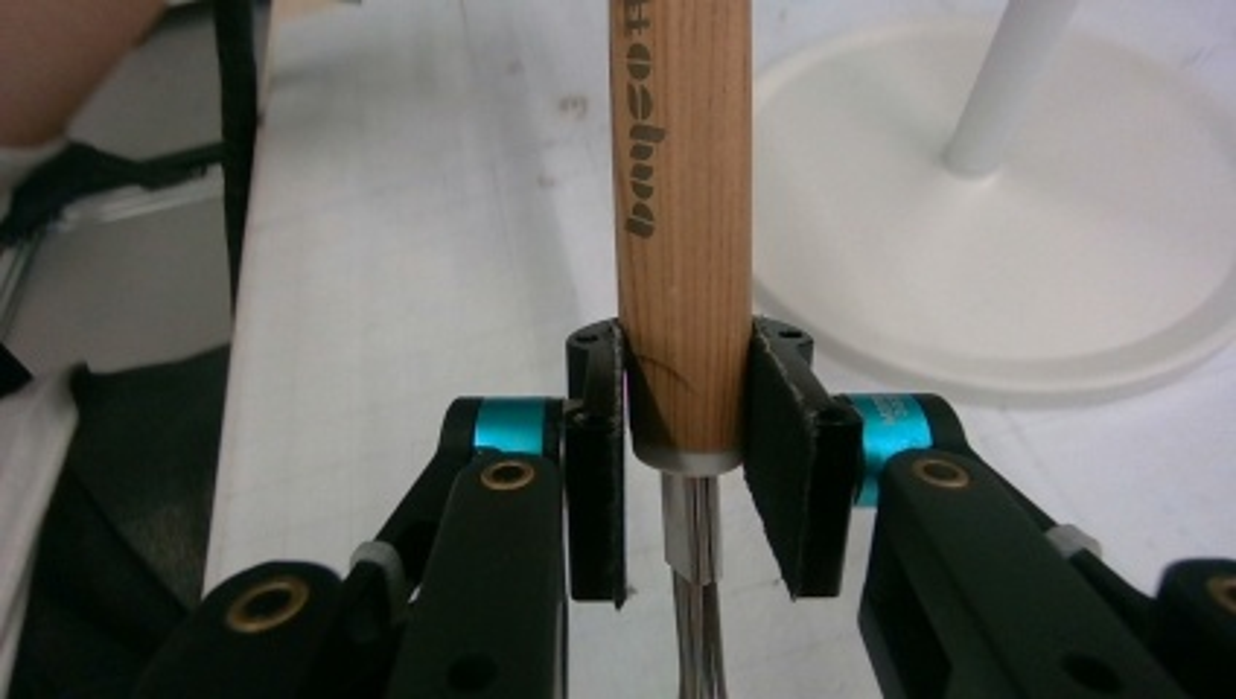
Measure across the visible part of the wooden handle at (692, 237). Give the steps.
True size ≈ 1.7 cm
Edges: (619, 237), (747, 237)
Size in the image = 747 − 619 = 128 px
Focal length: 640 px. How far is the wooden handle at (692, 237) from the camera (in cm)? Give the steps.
Distance = focal length × true size / size in the image = 640 × 1.7 / 128 = 8.5 cm
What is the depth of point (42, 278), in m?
1.351
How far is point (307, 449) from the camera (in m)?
0.232
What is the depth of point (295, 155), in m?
0.332
